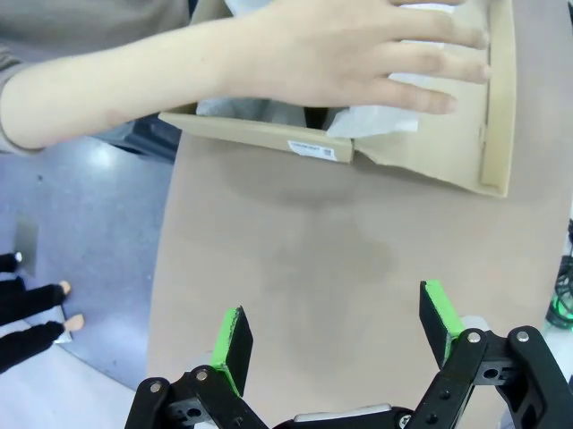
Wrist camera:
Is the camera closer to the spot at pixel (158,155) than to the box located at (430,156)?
no
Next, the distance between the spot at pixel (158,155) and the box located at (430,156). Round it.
113 cm
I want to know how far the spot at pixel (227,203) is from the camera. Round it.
43 cm
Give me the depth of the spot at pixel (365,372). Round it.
42 cm
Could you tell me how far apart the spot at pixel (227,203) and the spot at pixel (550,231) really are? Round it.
47 cm
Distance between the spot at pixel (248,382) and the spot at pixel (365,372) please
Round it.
17 cm
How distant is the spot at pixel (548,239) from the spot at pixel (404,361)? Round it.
27 cm
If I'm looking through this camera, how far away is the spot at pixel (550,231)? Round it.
36 cm
